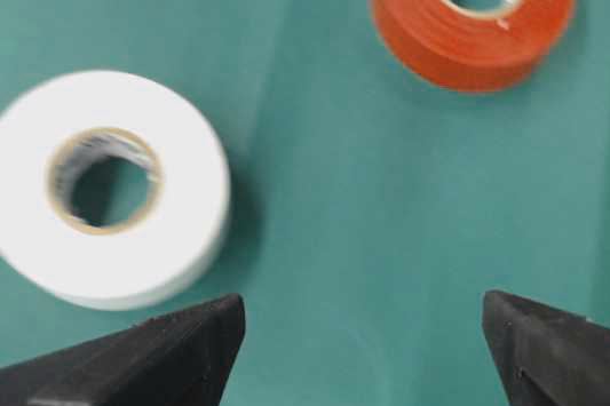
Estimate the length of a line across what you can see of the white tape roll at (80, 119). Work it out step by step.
True span ~ 7.8 cm
Opposite edges: (115, 72), (115, 309)
Span in the image = 309 - 72 = 237 px
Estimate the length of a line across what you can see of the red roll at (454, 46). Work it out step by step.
True span ~ 5.9 cm
Opposite edges: (388, 46), (552, 46)
Span in the image = 552 - 388 = 164 px
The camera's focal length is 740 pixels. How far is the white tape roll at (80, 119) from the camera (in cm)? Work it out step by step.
Distance from the camera = focal length * true span / span in the image = 740 * 7.8 / 237 = 24.4 cm
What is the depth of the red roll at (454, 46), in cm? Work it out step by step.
Distance from the camera = focal length * true span / span in the image = 740 * 5.9 / 164 = 26.6 cm
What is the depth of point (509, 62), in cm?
26.3
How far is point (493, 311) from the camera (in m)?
0.15
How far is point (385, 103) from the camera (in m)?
0.28
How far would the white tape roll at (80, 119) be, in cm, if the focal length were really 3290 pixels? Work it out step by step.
Distance from the camera = focal length * true span / span in the image = 3290 * 7.8 / 237 = 108.3 cm
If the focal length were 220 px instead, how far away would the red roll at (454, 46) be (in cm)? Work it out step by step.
Distance from the camera = focal length * true span / span in the image = 220 * 5.9 / 164 = 7.9 cm
